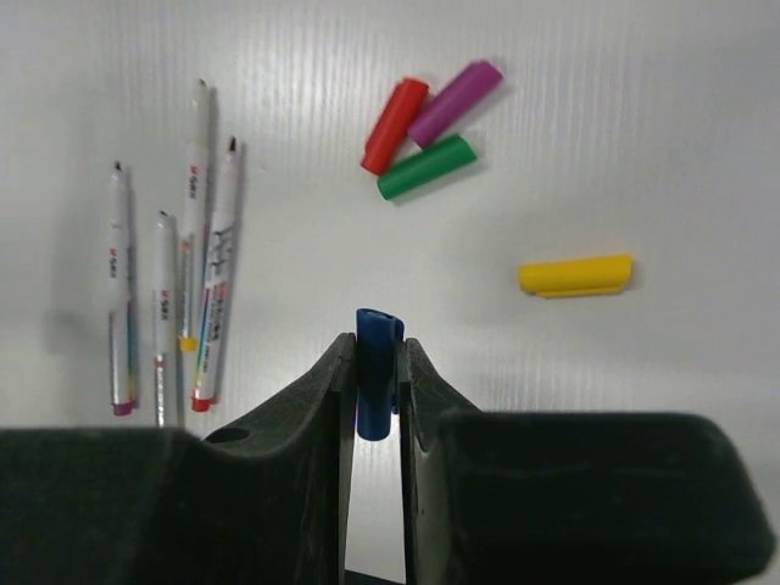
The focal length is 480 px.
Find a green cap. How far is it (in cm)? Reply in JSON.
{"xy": [451, 152], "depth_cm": 19.1}
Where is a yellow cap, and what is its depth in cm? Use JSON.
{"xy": [605, 274], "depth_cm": 18.1}
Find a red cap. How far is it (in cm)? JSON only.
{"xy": [410, 92], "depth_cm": 19.3}
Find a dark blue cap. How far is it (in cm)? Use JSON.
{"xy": [380, 329], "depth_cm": 14.3}
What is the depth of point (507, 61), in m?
0.191
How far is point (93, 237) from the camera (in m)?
0.252
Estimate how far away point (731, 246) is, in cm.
17.7
